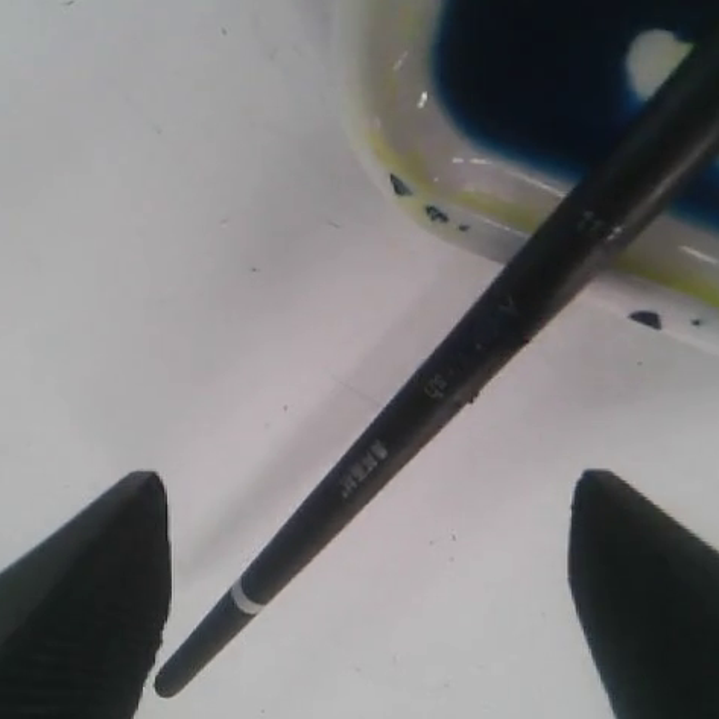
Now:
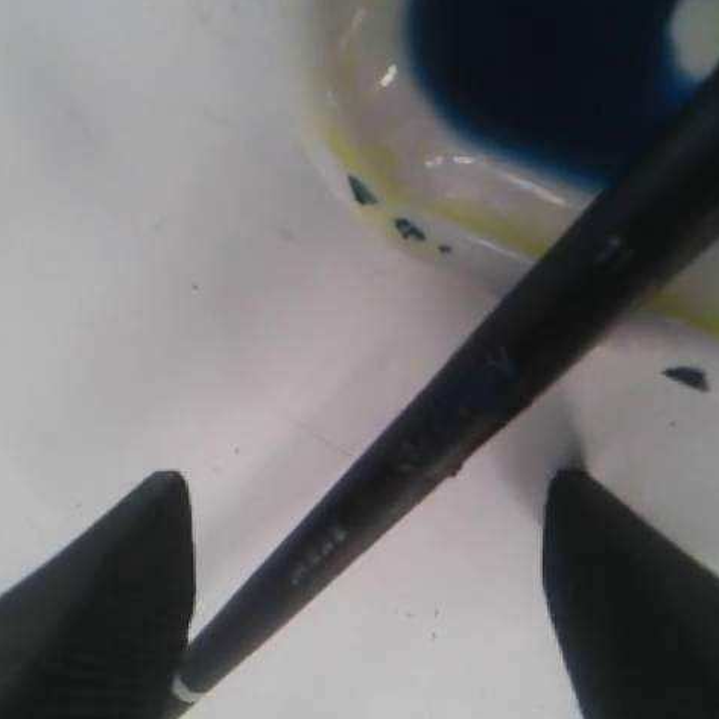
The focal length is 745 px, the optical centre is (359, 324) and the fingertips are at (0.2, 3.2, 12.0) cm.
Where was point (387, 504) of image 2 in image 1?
[420, 424]
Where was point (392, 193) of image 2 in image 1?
[424, 187]
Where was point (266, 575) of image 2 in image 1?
[323, 490]
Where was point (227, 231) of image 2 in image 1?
[280, 223]
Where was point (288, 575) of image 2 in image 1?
[340, 489]
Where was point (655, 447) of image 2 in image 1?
[625, 381]
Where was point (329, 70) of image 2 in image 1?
[374, 94]
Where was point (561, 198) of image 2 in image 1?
[551, 187]
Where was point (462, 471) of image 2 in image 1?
[479, 399]
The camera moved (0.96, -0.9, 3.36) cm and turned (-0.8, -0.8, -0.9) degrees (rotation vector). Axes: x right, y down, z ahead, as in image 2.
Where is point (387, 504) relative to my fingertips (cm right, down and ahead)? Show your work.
In image 1: (420, 424)
Lens distortion: small
Corrected for the turn = (420, 424) rotated by (0.8, 0.8, 0.9) degrees = (429, 415)
Shift in y = 415 - 504 = -89 px
Pixels from centre = 415 - 324 = 91 px
Depth = (focal length * move down - pixels from centre * move ahead) / shift = (745 * (-0.9) - 91 * 3.36) / (-89) = (-670.5 - 305.76) / (-89) = -976.26 / (-89) = 11.0 cm
Right of the camera = (x - centre x) * depth / focal length = (387 - 359) * 11.0 / 745 = 0.4 cm
Down from the camera = (y - centre y) * depth / focal length = (504 - 324) * 11.0 / 745 = 2.7 cm
From the fingertips = (right, down, depth) - fingertips = (0.4, 2.7, 11.0) - (0.2, 3.2, 12.0) = (0.2, -0.5, -1.0) cm
If I closed now, would that point be between the fingertips? yes
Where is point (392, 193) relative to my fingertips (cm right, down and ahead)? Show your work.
In image 1: (424, 187)
Lens distortion: small
Corrected for the turn = (424, 187) rotated by (0.8, 0.8, 0.9) degrees = (437, 177)
Shift in x = 437 - 392 = 45 px
Pixels from centre = 437 - 359 = 78 px
Depth = (focal length * move right - pixels from centre * move ahead) / shift = (745 * 0.96 - 78 * 3.36) / 45 = (715.2 - 262.08) / 45 = 453.12 / 45 = 10.1 cm
Right of the camera = (x - centre x) * depth / focal length = (392 - 359) * 10.1 / 745 = 0.4 cm
Down from the camera = (y - centre y) * depth / focal length = (193 - 324) * 10.1 / 745 = -1.8 cm
From the fingertips = (right, down, depth) - fingertips = (0.4, -1.8, 10.1) - (0.2, 3.2, 12.0) = (0.2, -5.0, -1.9) cm
If I closed now, would that point be between the fingertips? no
